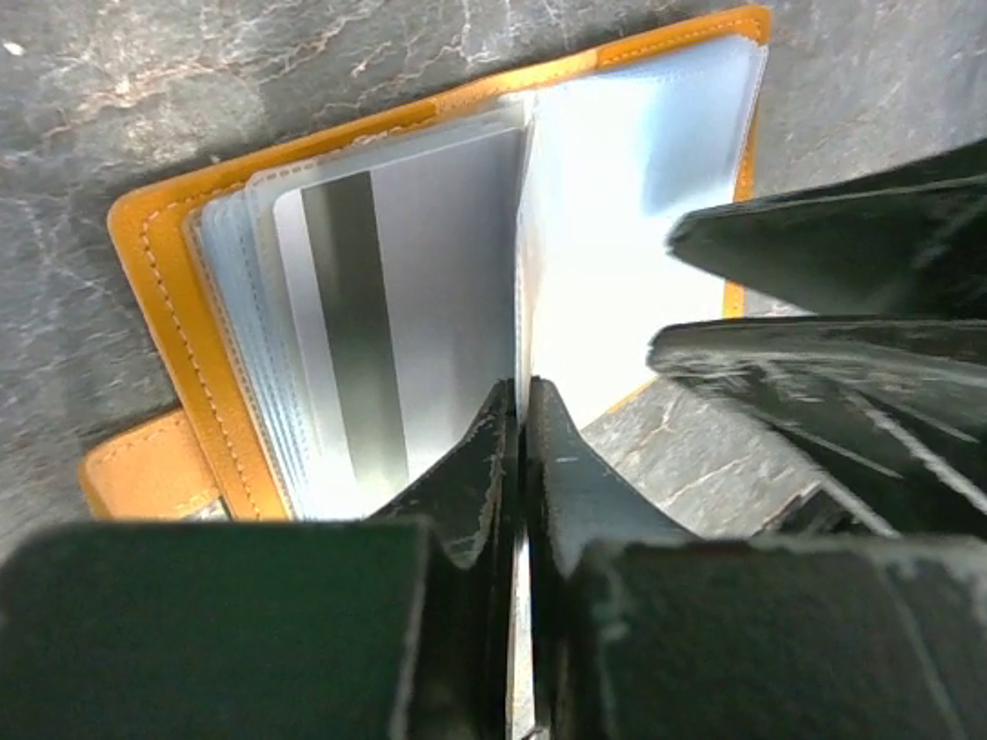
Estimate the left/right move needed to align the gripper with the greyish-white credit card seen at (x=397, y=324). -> 0.026 meters left
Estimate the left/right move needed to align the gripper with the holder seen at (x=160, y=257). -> 0.056 meters left
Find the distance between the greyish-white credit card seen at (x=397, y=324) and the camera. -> 0.147 meters
